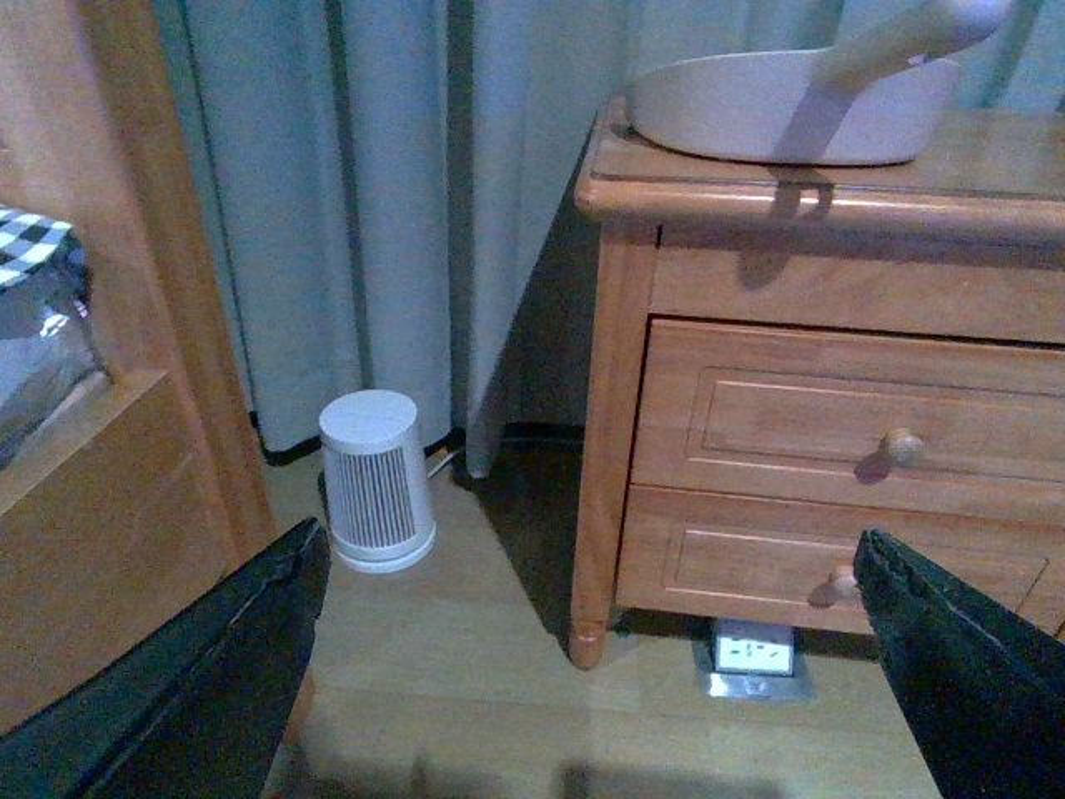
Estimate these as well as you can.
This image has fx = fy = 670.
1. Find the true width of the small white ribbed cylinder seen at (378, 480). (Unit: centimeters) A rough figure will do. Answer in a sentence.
The real width of the small white ribbed cylinder seen at (378, 480) is roughly 12 cm.
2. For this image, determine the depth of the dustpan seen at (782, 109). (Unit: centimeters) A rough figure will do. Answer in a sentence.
The dustpan seen at (782, 109) is at a depth of 40 cm.
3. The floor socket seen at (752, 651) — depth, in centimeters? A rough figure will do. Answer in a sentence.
From where the picture was taken, the floor socket seen at (752, 651) is about 67 cm away.
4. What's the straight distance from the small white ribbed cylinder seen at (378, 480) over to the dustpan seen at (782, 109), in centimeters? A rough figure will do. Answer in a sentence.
The direct distance between the small white ribbed cylinder seen at (378, 480) and the dustpan seen at (782, 109) works out to 55 cm.
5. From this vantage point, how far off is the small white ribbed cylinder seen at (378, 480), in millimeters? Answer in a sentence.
Measured from the camera, the small white ribbed cylinder seen at (378, 480) is 755 mm away.
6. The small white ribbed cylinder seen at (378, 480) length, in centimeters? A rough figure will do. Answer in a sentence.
The estimate for the length of the small white ribbed cylinder seen at (378, 480) is 22 cm.
